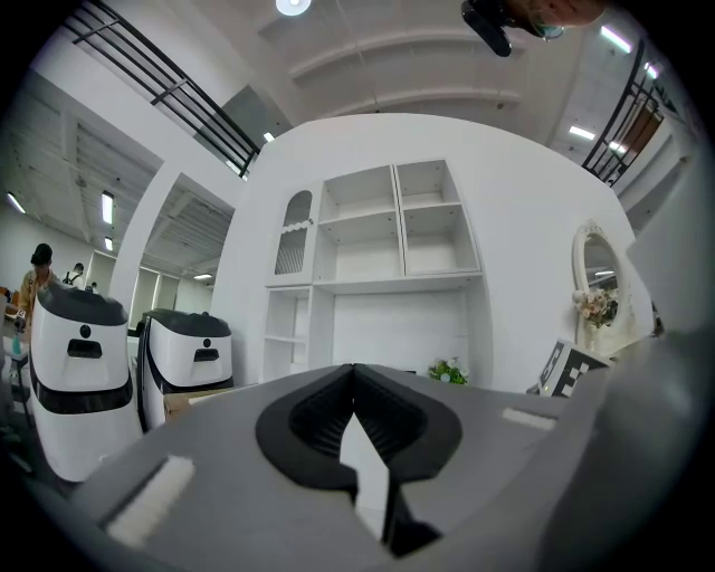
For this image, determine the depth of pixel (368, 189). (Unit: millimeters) approx. 967 mm
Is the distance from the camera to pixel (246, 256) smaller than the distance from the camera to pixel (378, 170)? no
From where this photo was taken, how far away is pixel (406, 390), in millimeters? approx. 73 mm
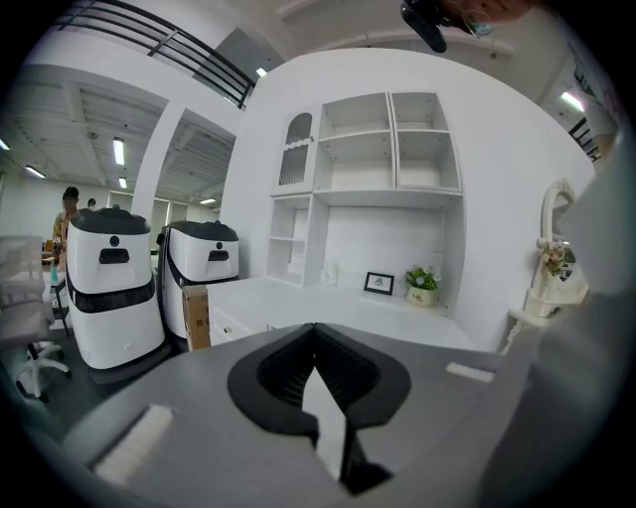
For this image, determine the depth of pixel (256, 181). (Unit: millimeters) approx. 1309 mm
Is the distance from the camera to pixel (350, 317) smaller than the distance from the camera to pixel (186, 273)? yes
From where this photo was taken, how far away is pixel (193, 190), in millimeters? approx. 4113 mm
